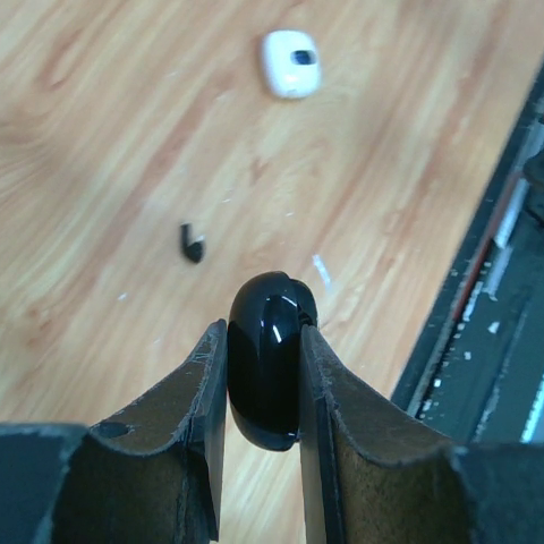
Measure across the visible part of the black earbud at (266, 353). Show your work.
Physical span ≈ 5.0 cm
Edges: (252, 440), (281, 272)
Span in pixels = sqrt((281 - 252)^2 + (440 - 272)^2) = 170 px
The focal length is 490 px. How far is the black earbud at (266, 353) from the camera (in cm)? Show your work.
Distance from the camera = focal length * physical span / span in pixels = 490 * 5.0 / 170 = 14.4 cm
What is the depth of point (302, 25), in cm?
42.0
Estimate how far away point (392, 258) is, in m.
0.44
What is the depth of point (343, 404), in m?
0.09
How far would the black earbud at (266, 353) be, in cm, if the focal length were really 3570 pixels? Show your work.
Distance from the camera = focal length * physical span / span in pixels = 3570 * 5.0 / 170 = 105.0 cm
